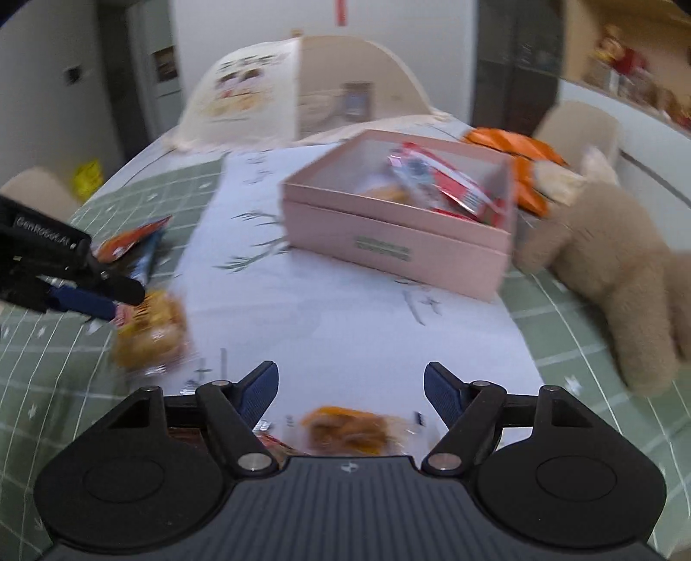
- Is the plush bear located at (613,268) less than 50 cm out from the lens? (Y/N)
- Y
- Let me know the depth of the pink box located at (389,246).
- Looks like 25.9 cm.
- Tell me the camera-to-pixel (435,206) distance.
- Roughly 30.8 cm.
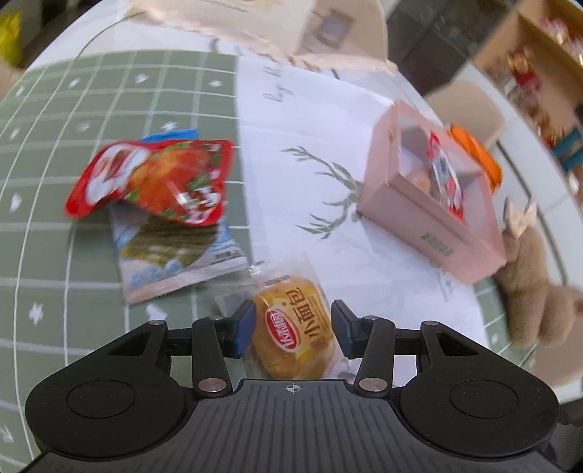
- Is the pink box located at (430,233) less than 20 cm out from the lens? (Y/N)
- N
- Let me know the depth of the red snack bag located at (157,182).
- Looks like 17.0 cm.
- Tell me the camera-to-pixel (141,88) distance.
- Roughly 25.3 cm.
